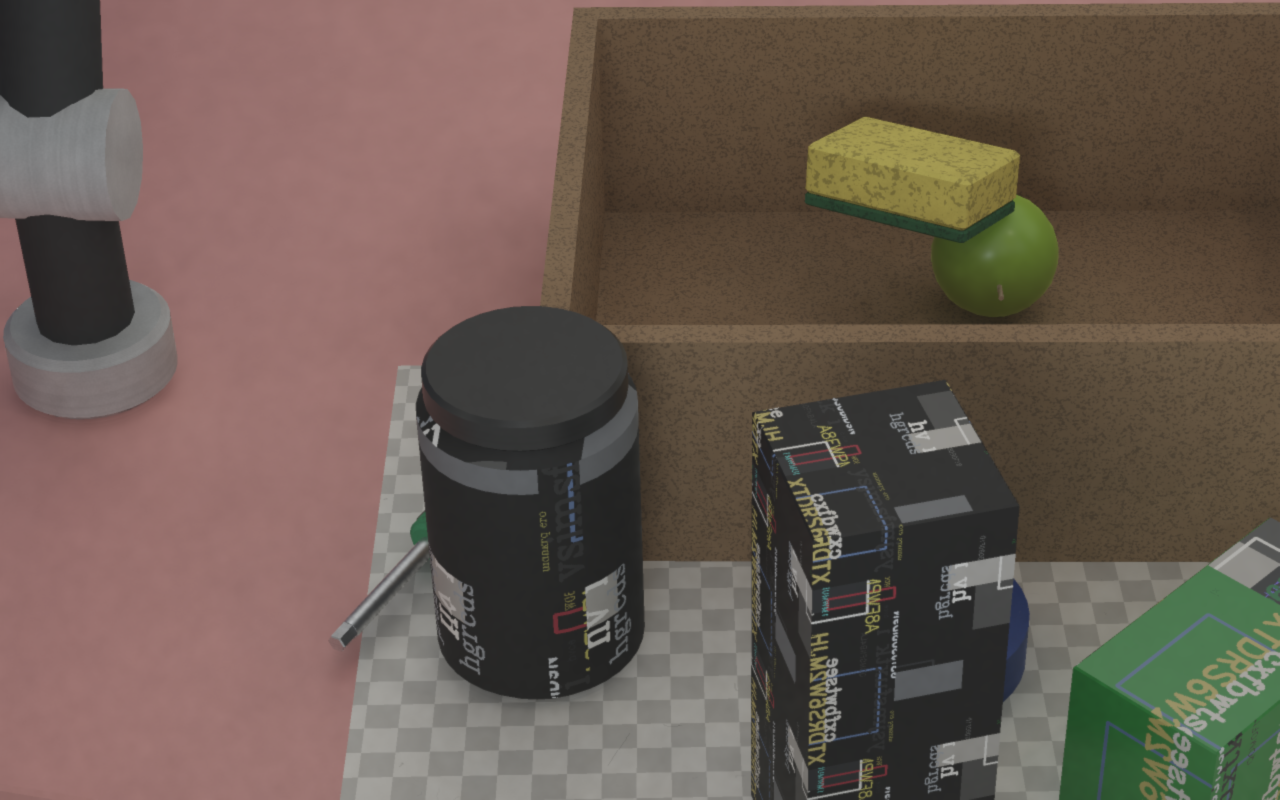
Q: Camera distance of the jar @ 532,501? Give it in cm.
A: roughly 97.5 centimeters
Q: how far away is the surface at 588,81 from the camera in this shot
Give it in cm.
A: roughly 122.4 centimeters
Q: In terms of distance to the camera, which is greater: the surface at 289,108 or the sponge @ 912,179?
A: the surface at 289,108
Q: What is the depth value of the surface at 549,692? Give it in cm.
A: roughly 103.6 centimeters
